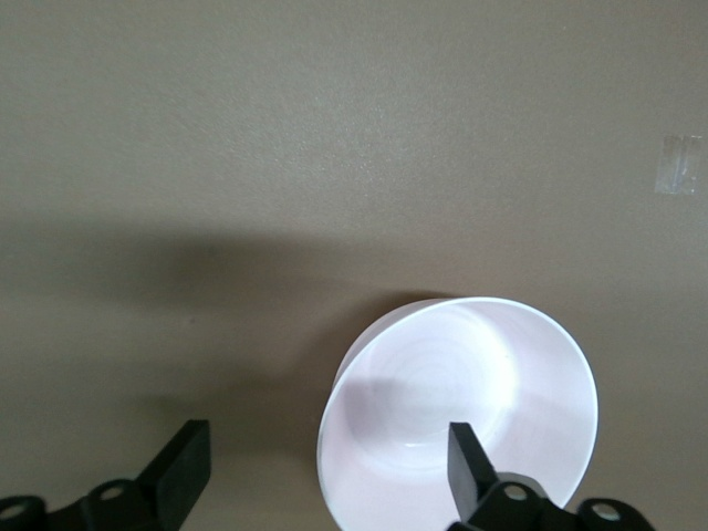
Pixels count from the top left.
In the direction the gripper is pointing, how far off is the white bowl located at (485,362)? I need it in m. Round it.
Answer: About 0.05 m
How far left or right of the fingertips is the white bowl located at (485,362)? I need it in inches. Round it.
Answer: 3 in to the right
